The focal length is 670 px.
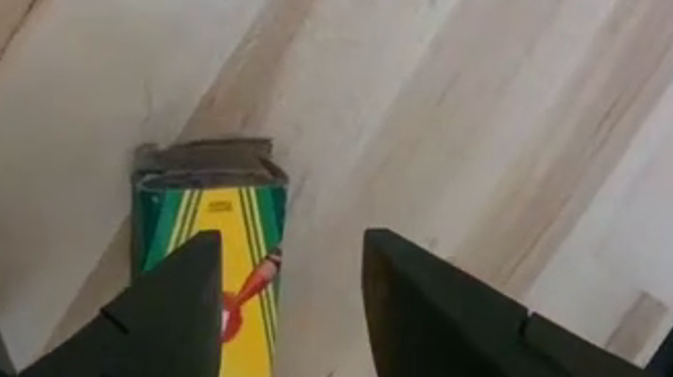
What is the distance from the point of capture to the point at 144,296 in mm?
77

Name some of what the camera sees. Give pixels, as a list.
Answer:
- crayon box (230, 326)

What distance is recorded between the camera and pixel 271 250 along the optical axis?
0.163 m

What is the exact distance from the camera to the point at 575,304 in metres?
0.226

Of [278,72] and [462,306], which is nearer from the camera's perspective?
[462,306]

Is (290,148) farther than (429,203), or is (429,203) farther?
(429,203)

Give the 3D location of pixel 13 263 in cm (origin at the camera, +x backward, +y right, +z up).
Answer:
(-15.0, -7.7, -1.8)

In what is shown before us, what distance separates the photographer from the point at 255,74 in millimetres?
159

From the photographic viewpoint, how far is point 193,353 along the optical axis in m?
0.072

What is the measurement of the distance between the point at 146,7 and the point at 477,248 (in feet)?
0.385

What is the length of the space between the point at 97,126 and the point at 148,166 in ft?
0.050

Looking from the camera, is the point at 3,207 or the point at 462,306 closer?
the point at 462,306

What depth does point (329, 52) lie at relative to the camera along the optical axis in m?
0.165

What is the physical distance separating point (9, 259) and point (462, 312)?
4.53 inches

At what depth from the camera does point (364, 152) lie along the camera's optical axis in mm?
178

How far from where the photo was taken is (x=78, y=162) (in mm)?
149

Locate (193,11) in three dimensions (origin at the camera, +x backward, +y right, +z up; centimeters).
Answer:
(-14.8, -3.3, 4.1)

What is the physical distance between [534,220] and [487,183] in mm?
22
